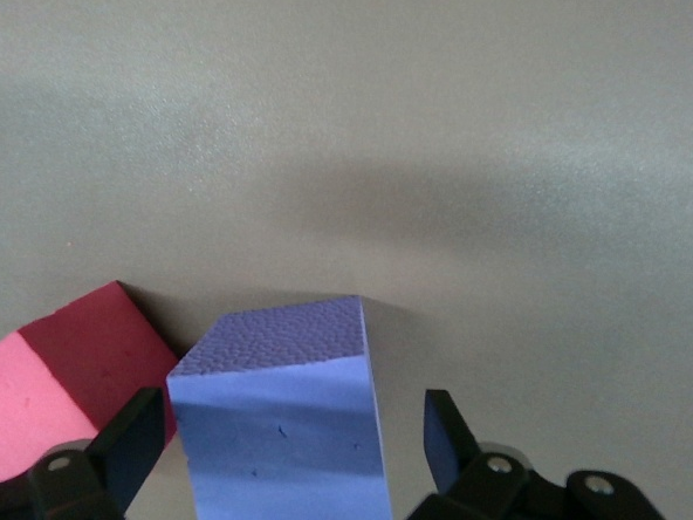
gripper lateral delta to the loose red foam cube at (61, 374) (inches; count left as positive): 2.7
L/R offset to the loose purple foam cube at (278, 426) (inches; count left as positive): 0.1
